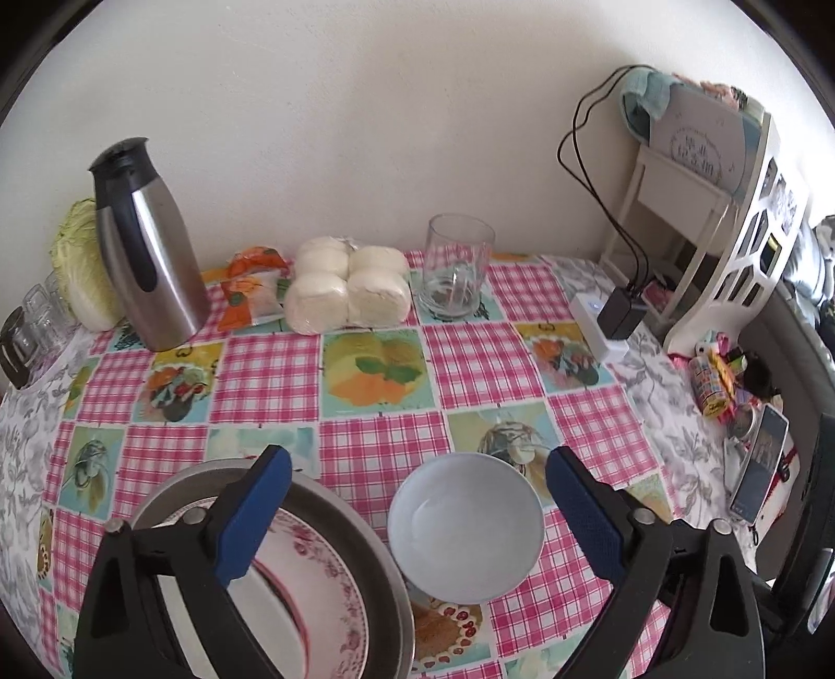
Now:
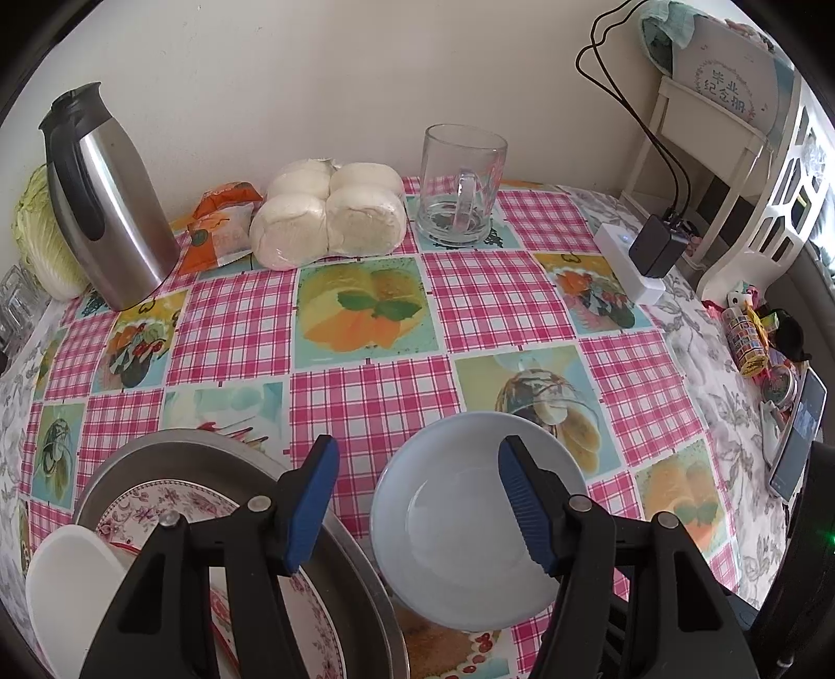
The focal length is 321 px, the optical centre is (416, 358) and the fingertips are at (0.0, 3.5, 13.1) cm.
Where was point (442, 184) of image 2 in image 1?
[442, 256]
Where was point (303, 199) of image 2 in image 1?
[329, 279]
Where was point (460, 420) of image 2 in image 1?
[451, 458]
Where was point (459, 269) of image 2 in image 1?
[452, 340]
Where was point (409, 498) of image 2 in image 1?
[413, 515]
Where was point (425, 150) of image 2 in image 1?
[428, 240]
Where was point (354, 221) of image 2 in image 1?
[369, 300]
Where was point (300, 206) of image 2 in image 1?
[327, 285]
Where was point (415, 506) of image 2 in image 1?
[417, 519]
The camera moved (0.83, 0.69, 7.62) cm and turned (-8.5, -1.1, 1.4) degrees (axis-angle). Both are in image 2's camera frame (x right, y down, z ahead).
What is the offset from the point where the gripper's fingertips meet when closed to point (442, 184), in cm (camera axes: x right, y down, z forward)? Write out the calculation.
Same point in image 1: (442, 256)
Lens distortion: too large to triangulate
Estimated depth: about 26.7 cm
Right of the camera: about 2.4 cm
Down from the camera: about -16.2 cm
From the fingertips = (right, down, depth) - fingertips = (2.4, -16.2, 26.7) - (0.0, 3.5, 13.1) = (2.4, -19.7, 13.6) cm
Between the fingers? no
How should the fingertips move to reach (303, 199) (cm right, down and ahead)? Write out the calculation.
Same point in image 1: (329, 279)
Lens distortion: too large to triangulate
Estimated depth: about 24.4 cm
Right of the camera: about -9.9 cm
Down from the camera: about -14.0 cm
From the fingertips = (right, down, depth) - fingertips = (-9.9, -14.0, 24.4) - (0.0, 3.5, 13.1) = (-9.9, -17.5, 11.3) cm
Between the fingers? no
